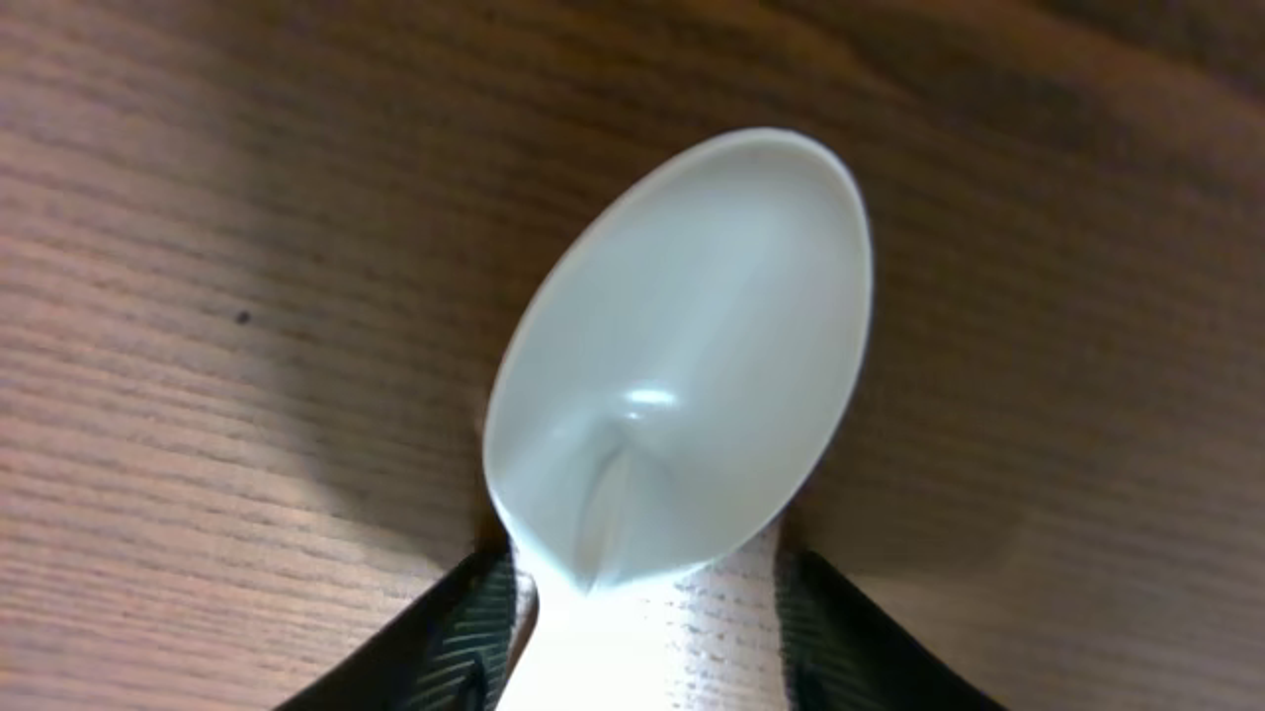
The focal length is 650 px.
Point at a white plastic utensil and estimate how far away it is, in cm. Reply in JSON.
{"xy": [682, 364], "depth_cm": 7.6}
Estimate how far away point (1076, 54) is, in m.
0.069
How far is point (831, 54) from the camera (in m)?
0.068
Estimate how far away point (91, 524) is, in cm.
9.1
